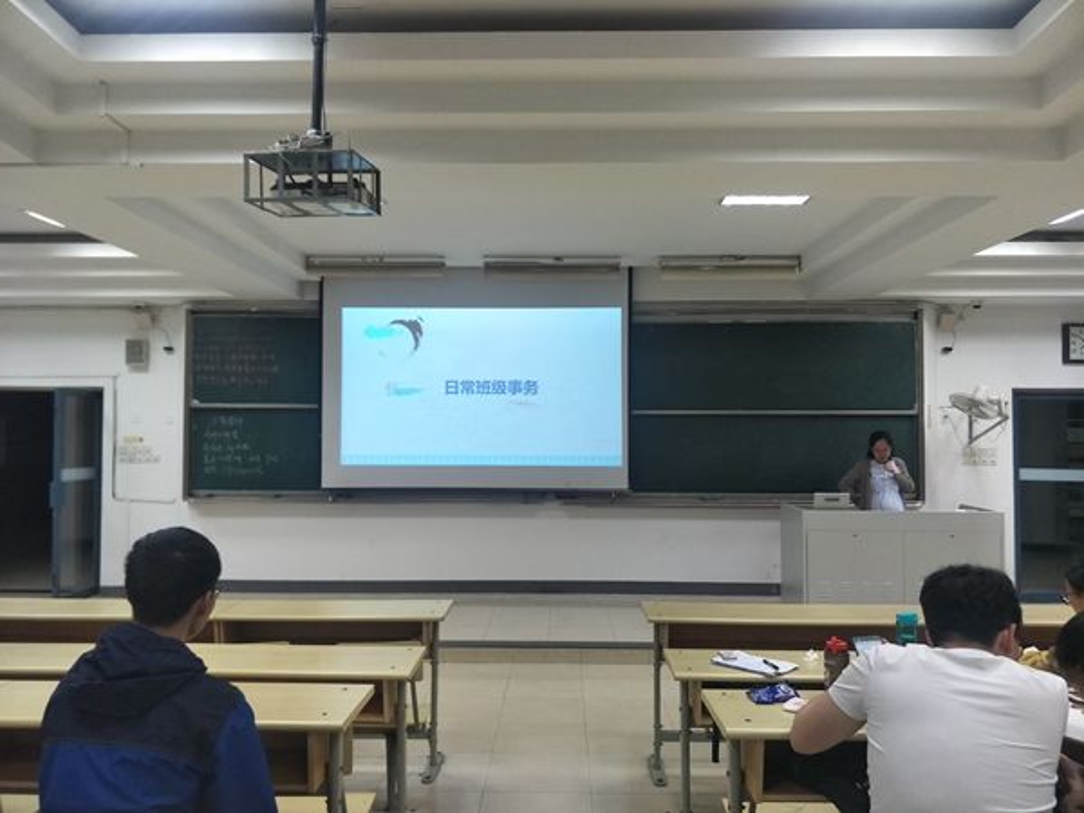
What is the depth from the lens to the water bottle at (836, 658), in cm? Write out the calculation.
Edge pixels: (839, 636), (827, 688)
Actual size parallel to the image plane ~ 16.9 cm
Apparent size = sqrt((839 - 827)**2 + (688 - 636)**2) = 53 px
Focal length ~ 750 px
Depth = focal length * actual size / apparent size = 750 * 16.9 / 53 = 239.2 cm
